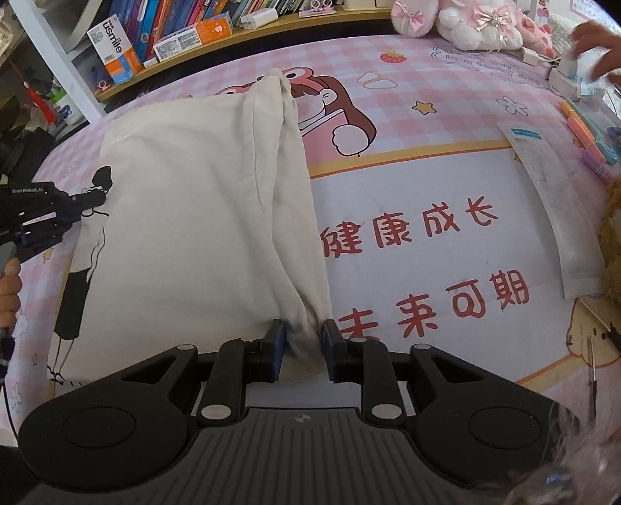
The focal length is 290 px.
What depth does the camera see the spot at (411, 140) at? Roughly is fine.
Its depth is about 230 millimeters.
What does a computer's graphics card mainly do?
It mainly handles the calculations needed to draw images and video on the screen.
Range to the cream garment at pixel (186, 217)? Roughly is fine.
197 millimeters or so.
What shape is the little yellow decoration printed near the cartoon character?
It is shaped like a star.
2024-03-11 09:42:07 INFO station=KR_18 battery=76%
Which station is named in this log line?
The station named in the log line is KR_18.
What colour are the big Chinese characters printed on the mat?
Dark red
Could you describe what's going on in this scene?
A gripper is holding the edge of a piece of cloth spread on a desk mat with cartoon prints and Chinese writing. Another gripper, held by a hand, is at the left side of the cloth. Books, boxes and plush toys sit along the back, with pens and a slim packet on the right.
